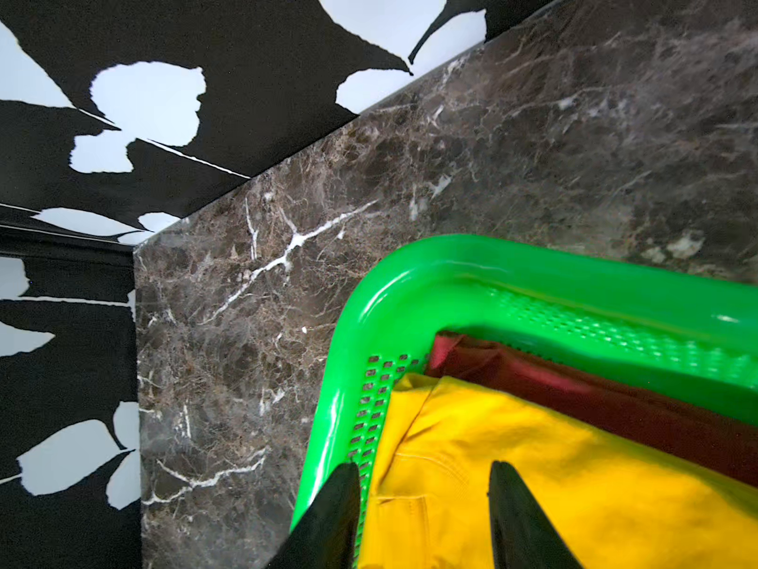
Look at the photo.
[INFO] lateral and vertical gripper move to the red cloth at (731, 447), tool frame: Right: 5.7 in, down: 1.5 in
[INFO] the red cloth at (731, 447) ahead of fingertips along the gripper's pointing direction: 1.6 in
